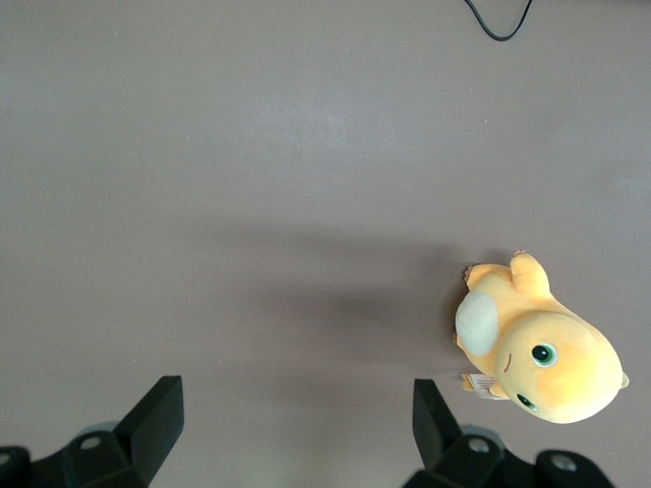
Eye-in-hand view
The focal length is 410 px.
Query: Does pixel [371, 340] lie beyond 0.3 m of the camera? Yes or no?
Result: Yes.
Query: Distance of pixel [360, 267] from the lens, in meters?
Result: About 0.591 m from the camera.
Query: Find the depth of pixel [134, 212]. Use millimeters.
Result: 570 mm.
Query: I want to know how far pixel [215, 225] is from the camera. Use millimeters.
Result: 575 mm from the camera.
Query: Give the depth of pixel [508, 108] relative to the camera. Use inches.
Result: Close to 21.6 in.
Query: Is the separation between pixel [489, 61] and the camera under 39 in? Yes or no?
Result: Yes.
